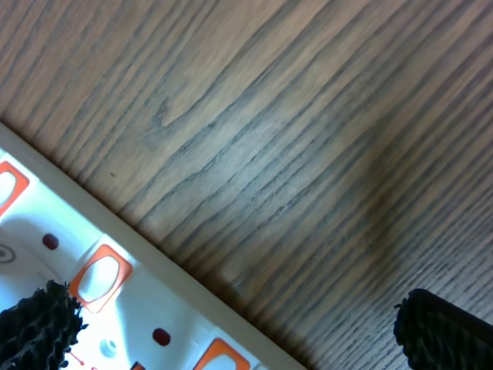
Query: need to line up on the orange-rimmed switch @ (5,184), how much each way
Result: left: 94 mm, up: 17 mm
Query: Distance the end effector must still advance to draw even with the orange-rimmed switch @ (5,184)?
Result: 45 mm
